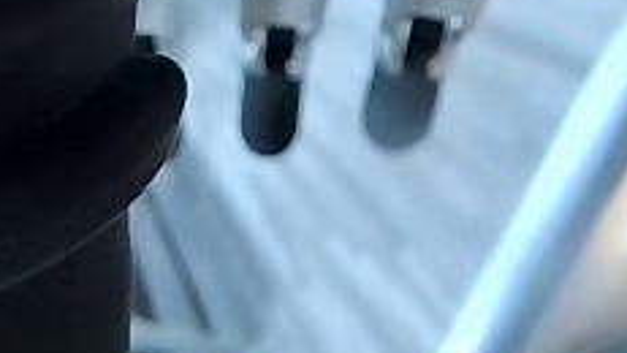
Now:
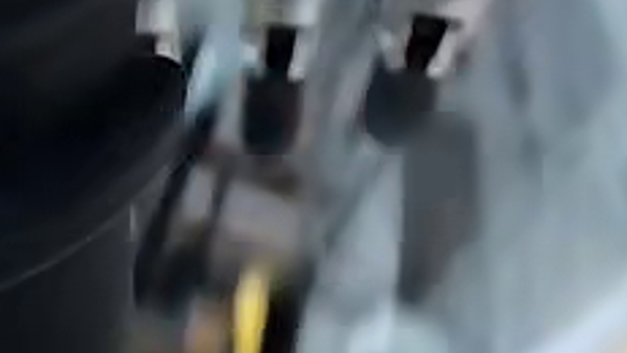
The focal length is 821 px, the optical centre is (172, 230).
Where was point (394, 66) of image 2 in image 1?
on the gripper
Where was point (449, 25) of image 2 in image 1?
on the gripper
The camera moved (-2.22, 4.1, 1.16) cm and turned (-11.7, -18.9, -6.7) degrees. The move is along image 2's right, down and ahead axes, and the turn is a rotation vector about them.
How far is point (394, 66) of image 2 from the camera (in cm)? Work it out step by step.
Match in image 1: it moves with the camera, so can't triangulate
Depth ≈ 15.8 cm
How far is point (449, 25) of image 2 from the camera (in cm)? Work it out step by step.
Match in image 1: it moves with the camera, so can't triangulate
Depth ≈ 14.2 cm
